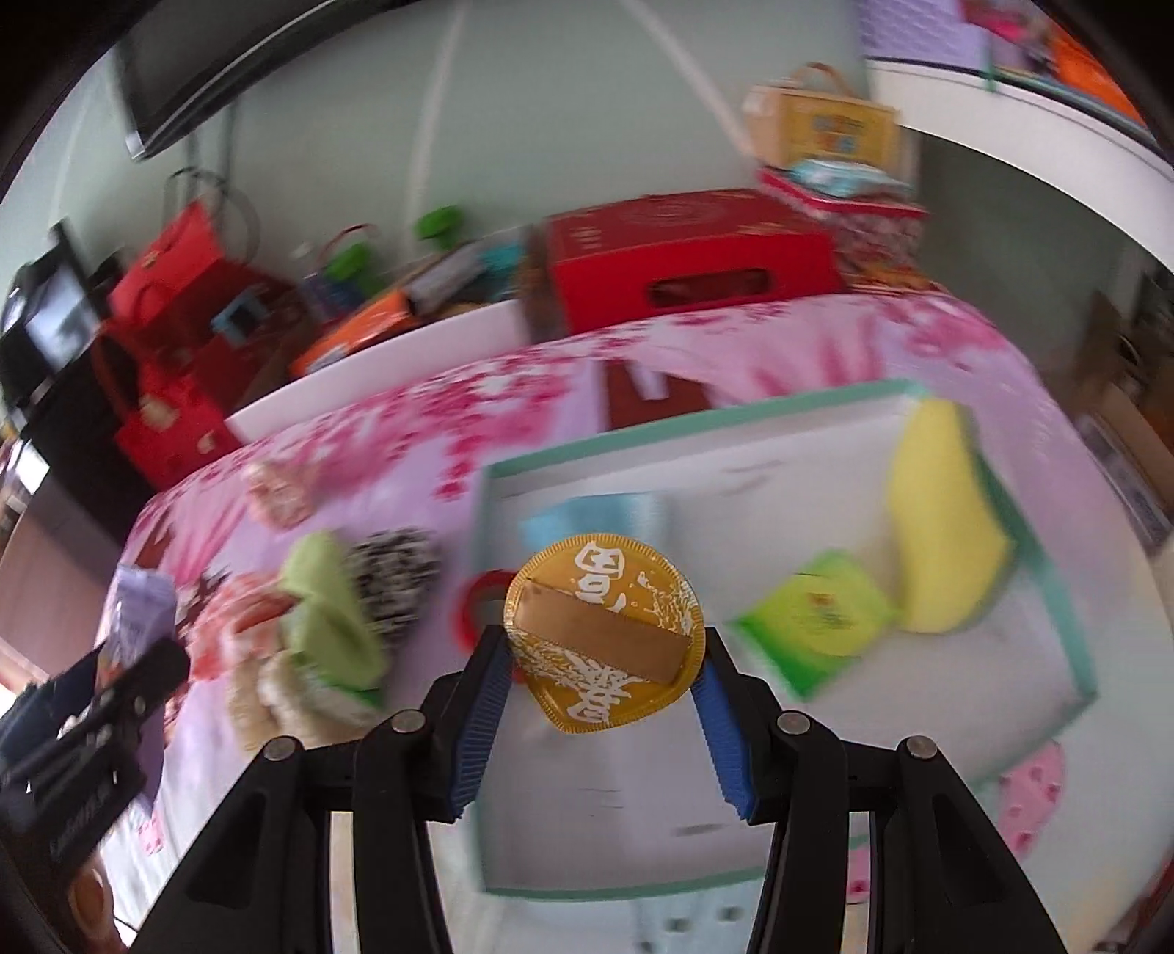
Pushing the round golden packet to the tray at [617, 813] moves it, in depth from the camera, farther
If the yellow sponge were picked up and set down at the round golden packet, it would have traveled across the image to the left.
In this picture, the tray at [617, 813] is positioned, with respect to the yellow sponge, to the left.
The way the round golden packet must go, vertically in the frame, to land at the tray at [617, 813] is down.
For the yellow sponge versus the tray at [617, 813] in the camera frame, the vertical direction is up.
